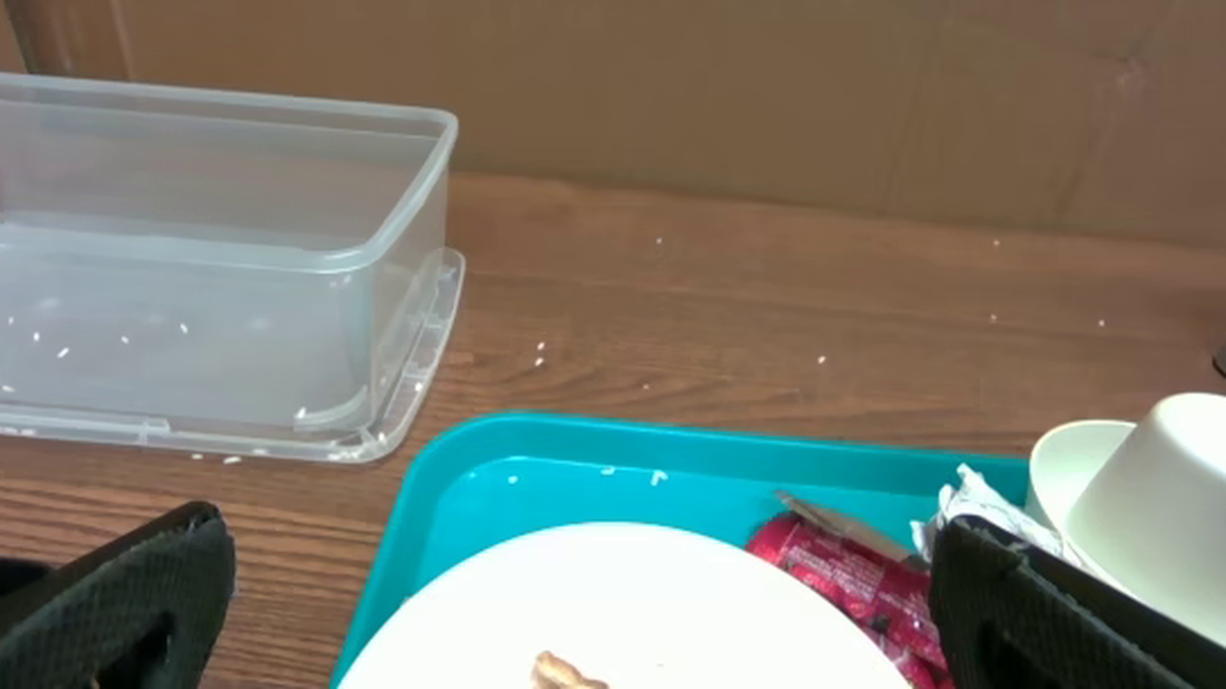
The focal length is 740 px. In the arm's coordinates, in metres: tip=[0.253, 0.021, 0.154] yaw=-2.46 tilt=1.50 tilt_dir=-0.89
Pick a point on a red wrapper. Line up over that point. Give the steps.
Red wrapper: pixel (856, 577)
Where the gripper would land: below the image
Offset right in the image ≈ 0.116 m
Offset up in the image ≈ 0.119 m
Image right, in the arm's axes = (cos(yaw), sin(yaw)) = (cos(-2.46), sin(-2.46)) = (-0.777, -0.630)
Image up, in the arm's axes = (-sin(yaw), cos(yaw)) = (0.630, -0.777)
Move = offset right × image right + offset up × image up = 0.116 × (-0.777, -0.630) + 0.119 × (0.630, -0.777) = (-0.015, -0.166) m
Target = tip + move = (0.253, 0.021) + (-0.015, -0.166) = (0.238, -0.145) m
Distance to move = √((-0.015)² + (-0.166)²) = 0.167 m
Lined up already (within 0.02 m)? 0.167 ≥ 0.02, so no
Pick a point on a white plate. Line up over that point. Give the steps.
White plate: pixel (644, 599)
Where the gripper would land: below the image
Offset right in the image ≈ 0.034 m
Offset up in the image ≈ 0.104 m
Image right, in the arm's axes = (cos(yaw), sin(yaw)) = (cos(-2.46), sin(-2.46)) = (-0.777, -0.630)
Image up, in the arm's axes = (-sin(yaw), cos(yaw)) = (0.630, -0.777)
Move = offset right × image right + offset up × image up = 0.034 × (-0.777, -0.630) + 0.104 × (0.630, -0.777) = (0.039, -0.102) m
Target = tip + move = (0.253, 0.021) + (0.039, -0.102) = (0.292, -0.081) m
Distance to move = √(0.039² + (-0.102)²) = 0.109 m
Lined up already (within 0.02 m)? 0.109 ≥ 0.02, so no
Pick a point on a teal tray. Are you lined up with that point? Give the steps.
Teal tray: pixel (524, 473)
Where the gripper would land: below the image
Offset right in the image ≈ -0.013 m
Offset up in the image ≈ 0.177 m
Image right, in the arm's axes = (cos(yaw), sin(yaw)) = (cos(-2.46), sin(-2.46)) = (-0.777, -0.630)
Image up, in the arm's axes = (-sin(yaw), cos(yaw)) = (0.630, -0.777)
Move = offset right × image right + offset up × image up = -0.013 × (-0.777, -0.630) + 0.177 × (0.630, -0.777) = (0.122, -0.129) m
Target = tip + move = (0.253, 0.021) + (0.122, -0.129) = (0.375, -0.108) m
Distance to move = √(0.122² + (-0.129)²) = 0.178 m
Lined up (within 0.02 m)? 0.178 ≥ 0.02, so no
